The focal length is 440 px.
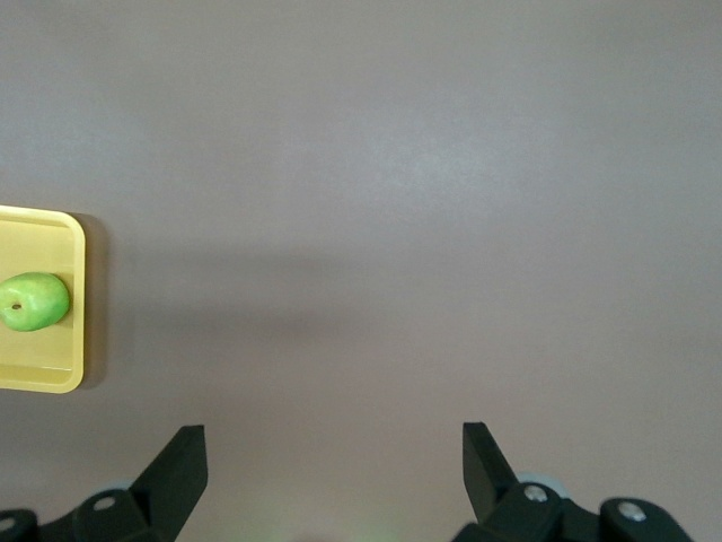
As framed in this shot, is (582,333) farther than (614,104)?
Yes

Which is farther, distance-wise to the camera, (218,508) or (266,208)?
(218,508)

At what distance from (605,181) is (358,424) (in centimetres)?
50.9

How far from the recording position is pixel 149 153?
0.606 metres

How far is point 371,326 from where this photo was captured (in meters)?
0.649

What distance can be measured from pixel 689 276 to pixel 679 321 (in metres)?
0.069

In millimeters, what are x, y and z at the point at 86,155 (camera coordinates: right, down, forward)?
(-389, -165, 606)

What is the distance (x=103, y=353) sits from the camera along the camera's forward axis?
0.653 metres

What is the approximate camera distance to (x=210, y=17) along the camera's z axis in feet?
1.898

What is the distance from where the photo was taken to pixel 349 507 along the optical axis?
0.698m

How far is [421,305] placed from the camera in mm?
644

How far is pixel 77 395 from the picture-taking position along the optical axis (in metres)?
0.664

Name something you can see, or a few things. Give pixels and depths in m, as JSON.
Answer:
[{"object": "apple", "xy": [33, 300], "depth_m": 0.570}, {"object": "tray", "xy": [46, 378], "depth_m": 0.641}]

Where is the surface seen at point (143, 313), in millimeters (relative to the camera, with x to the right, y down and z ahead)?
(-326, 60, 643)

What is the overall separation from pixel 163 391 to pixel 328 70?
0.529 meters

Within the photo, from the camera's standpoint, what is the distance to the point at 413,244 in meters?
0.630

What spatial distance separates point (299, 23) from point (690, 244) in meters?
0.638
